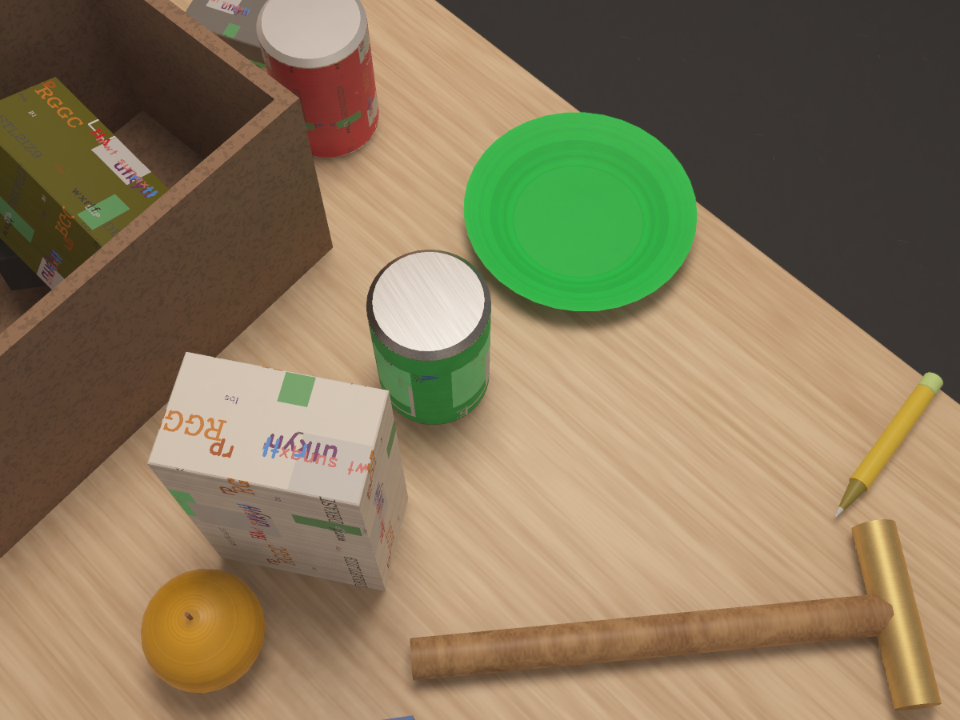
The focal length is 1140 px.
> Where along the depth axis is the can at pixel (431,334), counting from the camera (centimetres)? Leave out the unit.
65.9
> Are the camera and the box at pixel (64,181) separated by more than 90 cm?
No.
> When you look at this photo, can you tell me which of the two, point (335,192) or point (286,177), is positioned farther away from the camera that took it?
point (335,192)
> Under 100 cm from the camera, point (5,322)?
Yes.
